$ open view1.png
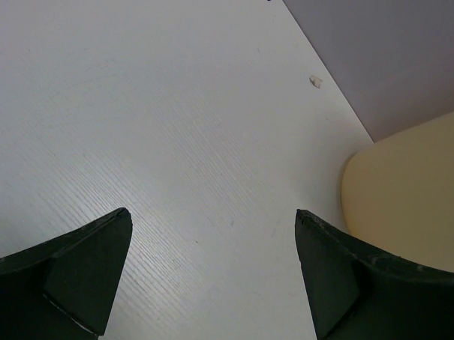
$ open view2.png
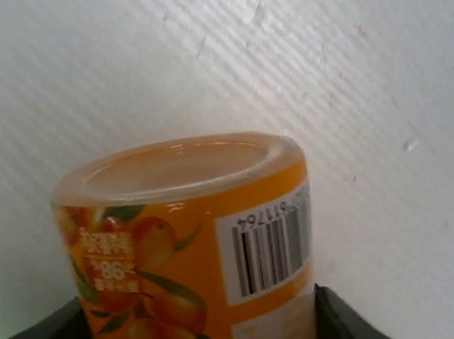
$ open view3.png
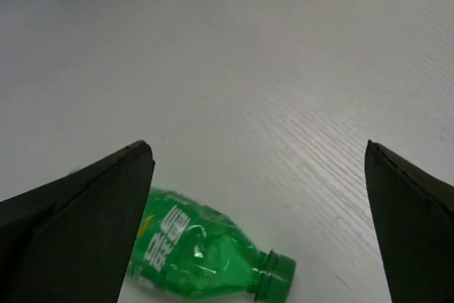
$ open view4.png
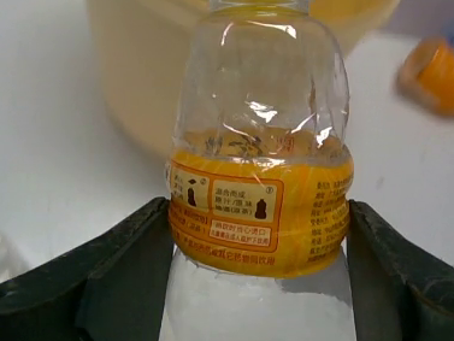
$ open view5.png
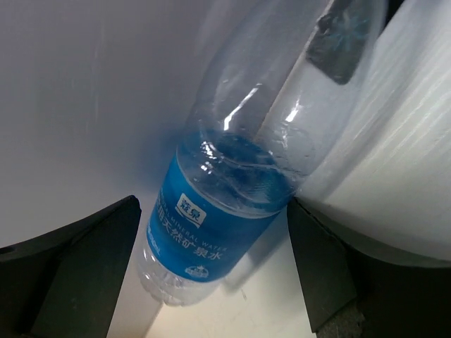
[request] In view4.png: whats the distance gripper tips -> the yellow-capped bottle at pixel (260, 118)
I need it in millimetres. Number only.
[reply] 35
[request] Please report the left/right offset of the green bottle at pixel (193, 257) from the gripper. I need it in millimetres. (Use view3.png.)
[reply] left 42
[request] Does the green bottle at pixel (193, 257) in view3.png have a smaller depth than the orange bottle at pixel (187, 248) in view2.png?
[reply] No.
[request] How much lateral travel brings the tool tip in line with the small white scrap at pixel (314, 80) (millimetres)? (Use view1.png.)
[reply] right 160
